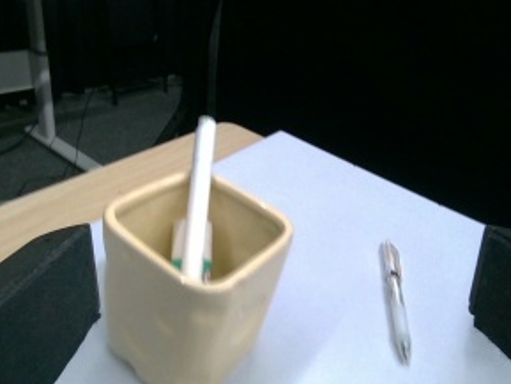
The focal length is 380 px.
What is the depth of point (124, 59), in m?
2.237
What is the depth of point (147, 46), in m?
2.338
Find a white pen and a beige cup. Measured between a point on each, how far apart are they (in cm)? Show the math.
White pen: at (393, 273), depth ≈ 36.0 cm
Beige cup: at (183, 322), depth ≈ 17.9 cm
Difference in the image plane ≈ 16.8 cm
Depth difference = 36.0 - 17.9 = 18.1 cm
Total distance = sqrt(difference in the image plane^2 + depth difference^2) = sqrt(16.8^2 + 18.1^2) = 24.7 cm
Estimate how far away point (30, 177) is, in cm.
147.6
